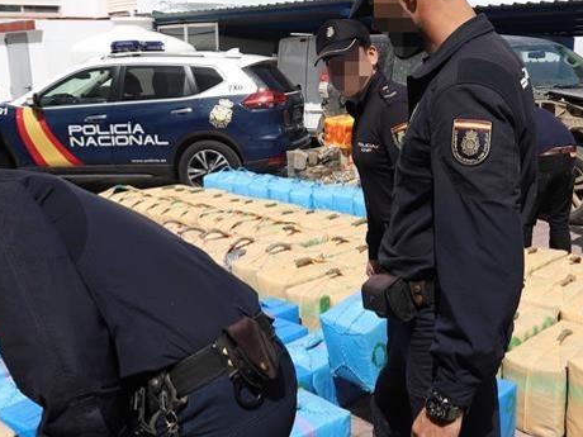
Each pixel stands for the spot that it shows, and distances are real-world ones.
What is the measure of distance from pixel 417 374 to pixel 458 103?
0.76m

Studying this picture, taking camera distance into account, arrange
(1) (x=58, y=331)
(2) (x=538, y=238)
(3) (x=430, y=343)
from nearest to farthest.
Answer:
1. (1) (x=58, y=331)
2. (3) (x=430, y=343)
3. (2) (x=538, y=238)

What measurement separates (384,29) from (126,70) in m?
8.31

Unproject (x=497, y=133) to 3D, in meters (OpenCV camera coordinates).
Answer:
(0.46, -0.19, 1.72)

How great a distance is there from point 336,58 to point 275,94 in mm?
6770

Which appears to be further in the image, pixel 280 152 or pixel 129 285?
pixel 280 152

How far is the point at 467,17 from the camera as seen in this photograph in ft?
6.55

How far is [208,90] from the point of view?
9.77 meters

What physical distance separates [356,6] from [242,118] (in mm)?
7497

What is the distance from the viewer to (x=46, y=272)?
60.0 inches

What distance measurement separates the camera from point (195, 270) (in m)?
1.72

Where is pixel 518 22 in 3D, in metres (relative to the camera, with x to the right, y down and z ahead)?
(4.16, -3.54, 14.18)

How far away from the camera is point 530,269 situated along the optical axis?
4.48 meters

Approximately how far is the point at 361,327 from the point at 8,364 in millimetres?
2239

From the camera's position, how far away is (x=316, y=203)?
7085 millimetres

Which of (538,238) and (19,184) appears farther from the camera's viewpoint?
(538,238)

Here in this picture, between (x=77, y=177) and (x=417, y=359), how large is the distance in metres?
8.59

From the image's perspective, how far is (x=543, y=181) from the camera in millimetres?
5185

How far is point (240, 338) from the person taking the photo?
1.65 m

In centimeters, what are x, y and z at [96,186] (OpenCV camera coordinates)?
(-250, -38, 1044)

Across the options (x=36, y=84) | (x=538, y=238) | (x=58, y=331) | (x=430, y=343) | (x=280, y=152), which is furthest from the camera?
(x=36, y=84)

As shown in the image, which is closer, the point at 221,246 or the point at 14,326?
the point at 14,326

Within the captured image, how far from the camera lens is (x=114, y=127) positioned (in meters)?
9.76
